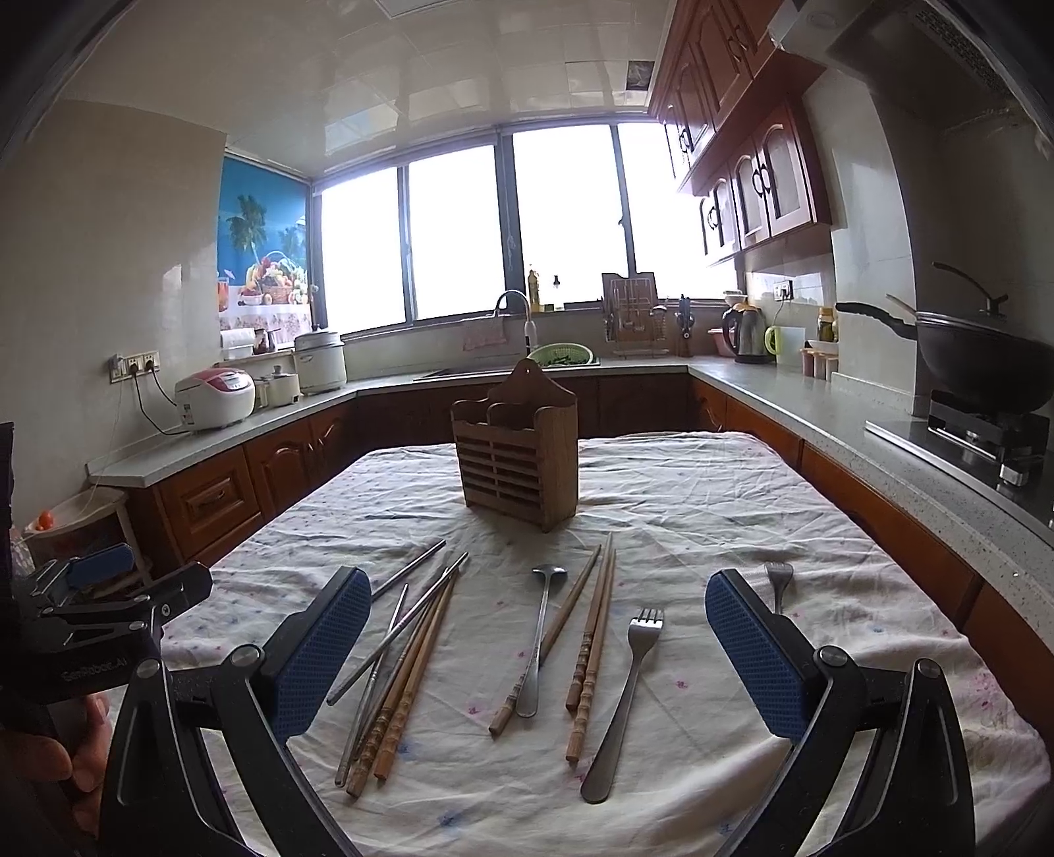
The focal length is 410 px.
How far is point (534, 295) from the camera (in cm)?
200.1
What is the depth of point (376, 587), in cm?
35.7
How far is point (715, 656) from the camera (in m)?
0.238
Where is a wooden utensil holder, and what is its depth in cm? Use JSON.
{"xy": [518, 455], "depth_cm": 44.6}
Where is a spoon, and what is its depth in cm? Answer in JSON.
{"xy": [542, 637], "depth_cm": 28.6}
